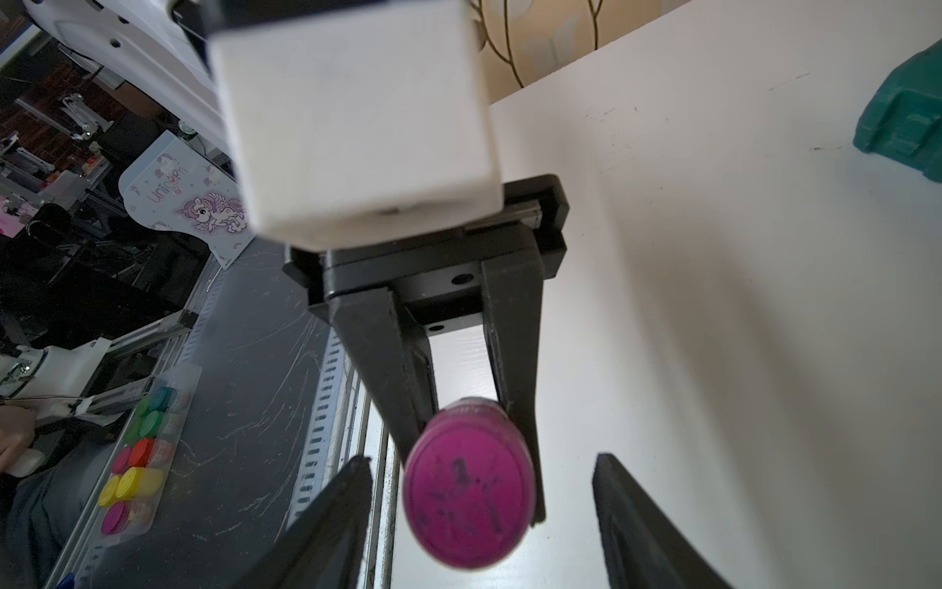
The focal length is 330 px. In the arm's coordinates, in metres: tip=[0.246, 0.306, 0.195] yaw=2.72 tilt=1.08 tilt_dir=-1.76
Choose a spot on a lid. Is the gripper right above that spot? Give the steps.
Lid: pixel (469, 504)
Going straight down, the gripper lands at: (477, 478)
Error right in the picture: about 0.003 m
Error up in the picture: about -0.006 m
Picture right, in the arm's axes = (cos(yaw), sin(yaw)) = (cos(2.72), sin(2.72)) = (-0.912, 0.409)
Picture up, in the arm's axes = (-sin(yaw), cos(yaw)) = (-0.409, -0.912)
Move = error right * picture right + error up * picture up = 0.003 * (-0.912, 0.409) + (-0.006) * (-0.409, -0.912) = (0.000, 0.007) m
New position = tip + move = (0.246, 0.306) + (0.000, 0.007) = (0.246, 0.313) m
Length of the move = sqrt(0.000^2 + 0.007^2) = 0.007 m
Lined up (within 0.02 m)? 0.007 < 0.02, so yes
